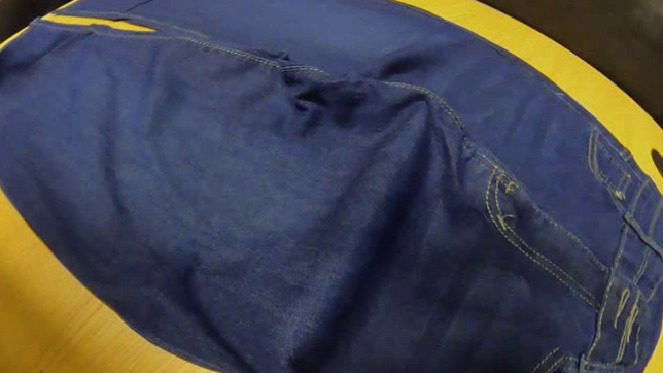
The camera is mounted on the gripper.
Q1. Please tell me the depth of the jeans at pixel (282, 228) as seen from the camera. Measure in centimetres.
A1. 16.3 centimeters

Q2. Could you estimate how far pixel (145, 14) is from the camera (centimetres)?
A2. 29.2 centimeters

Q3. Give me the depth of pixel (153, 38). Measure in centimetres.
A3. 25.4 centimeters

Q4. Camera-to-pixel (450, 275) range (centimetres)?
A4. 15.2 centimeters

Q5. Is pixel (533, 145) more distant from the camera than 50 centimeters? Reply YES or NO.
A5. NO

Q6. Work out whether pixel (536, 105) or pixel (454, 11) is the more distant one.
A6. pixel (454, 11)

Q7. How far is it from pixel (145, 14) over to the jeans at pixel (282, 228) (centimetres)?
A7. 34.2 centimeters

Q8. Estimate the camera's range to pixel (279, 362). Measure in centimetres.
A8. 12.6 centimeters

